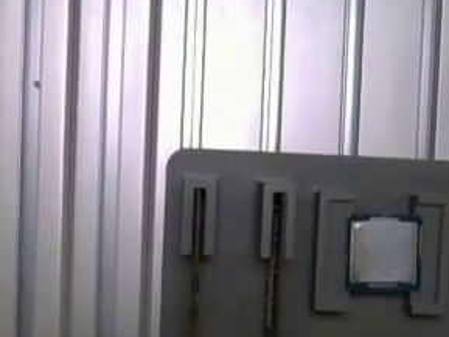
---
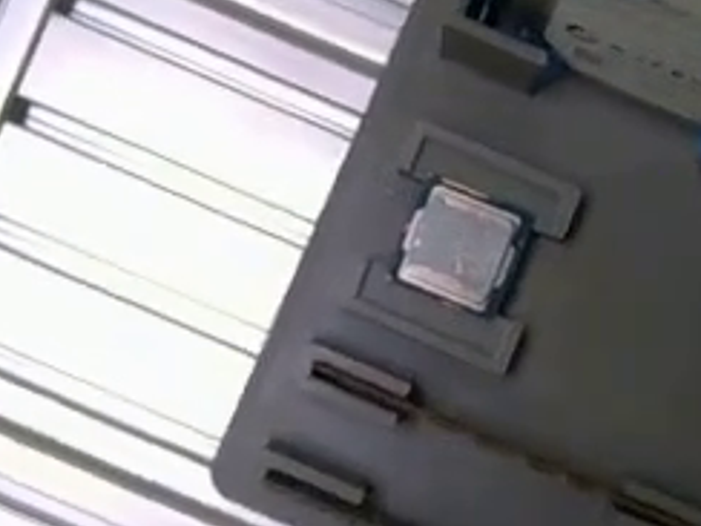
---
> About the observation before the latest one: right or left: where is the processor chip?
right
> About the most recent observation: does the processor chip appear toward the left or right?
right
